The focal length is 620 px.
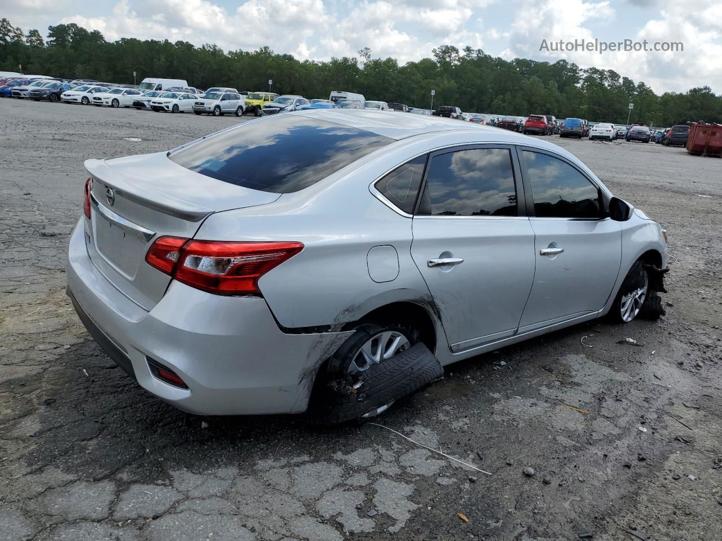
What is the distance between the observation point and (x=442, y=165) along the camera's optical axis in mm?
3613

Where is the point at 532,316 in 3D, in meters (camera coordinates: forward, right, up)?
(4.18, 1.15, -0.31)

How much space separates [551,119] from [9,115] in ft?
156

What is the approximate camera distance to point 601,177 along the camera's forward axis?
55.9 ft

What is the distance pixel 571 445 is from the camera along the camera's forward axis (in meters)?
3.45

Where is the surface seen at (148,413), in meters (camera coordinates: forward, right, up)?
(3.35, -1.14, -0.77)

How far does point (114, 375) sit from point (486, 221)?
2418 millimetres

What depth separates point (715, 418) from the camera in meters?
3.90

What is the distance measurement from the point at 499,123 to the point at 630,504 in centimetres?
5009

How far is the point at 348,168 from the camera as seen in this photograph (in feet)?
10.7

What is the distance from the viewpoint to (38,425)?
10.3 ft

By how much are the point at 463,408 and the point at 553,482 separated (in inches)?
30.3

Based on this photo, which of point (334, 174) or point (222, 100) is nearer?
point (334, 174)

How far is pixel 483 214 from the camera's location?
378 cm

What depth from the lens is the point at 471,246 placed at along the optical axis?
11.8 feet

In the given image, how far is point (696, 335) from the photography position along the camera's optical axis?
5.37 meters

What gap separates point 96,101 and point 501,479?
45.4 m

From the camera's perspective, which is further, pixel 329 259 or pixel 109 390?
pixel 109 390

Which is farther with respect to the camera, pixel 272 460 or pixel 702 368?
pixel 702 368

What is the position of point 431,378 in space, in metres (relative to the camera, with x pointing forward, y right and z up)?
(3.41, 0.39, -0.60)

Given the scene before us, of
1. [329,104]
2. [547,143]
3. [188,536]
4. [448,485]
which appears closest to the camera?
[188,536]

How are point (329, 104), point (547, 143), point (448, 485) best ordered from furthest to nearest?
point (329, 104) → point (547, 143) → point (448, 485)

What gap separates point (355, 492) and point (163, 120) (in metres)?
29.8
